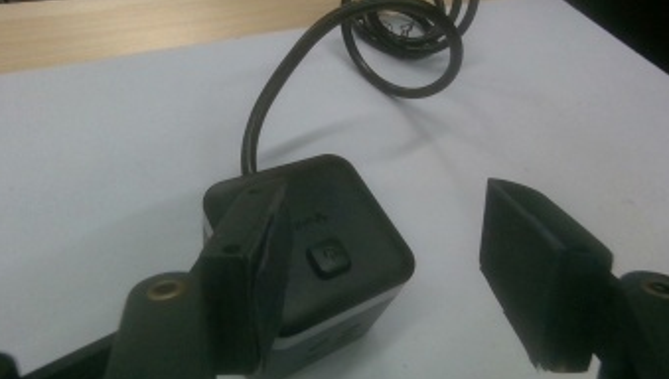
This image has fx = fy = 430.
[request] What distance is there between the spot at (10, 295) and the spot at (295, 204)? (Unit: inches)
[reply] 4.6
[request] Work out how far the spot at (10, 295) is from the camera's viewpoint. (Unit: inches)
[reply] 6.5
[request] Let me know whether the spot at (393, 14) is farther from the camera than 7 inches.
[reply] yes
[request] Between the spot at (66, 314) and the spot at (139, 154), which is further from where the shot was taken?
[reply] spot at (139, 154)
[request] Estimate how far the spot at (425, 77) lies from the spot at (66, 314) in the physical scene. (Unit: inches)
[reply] 10.4
